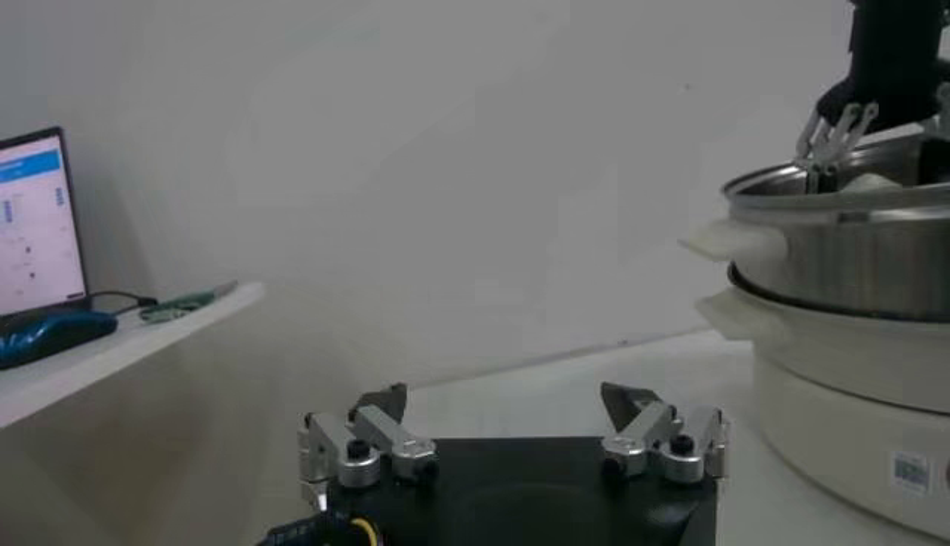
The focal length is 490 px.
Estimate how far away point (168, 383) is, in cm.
74.3
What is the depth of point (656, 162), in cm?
63.5
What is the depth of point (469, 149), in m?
0.64
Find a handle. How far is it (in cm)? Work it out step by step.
Pixel: (728, 241)
Endpoints: (680, 241), (785, 241)
Apparent size = 785 − 680 = 105 px
Physical size ≈ 7.5 cm
Distance = focal length × physical size / apparent size = 490 × 7.5 / 105 = 35.0 cm
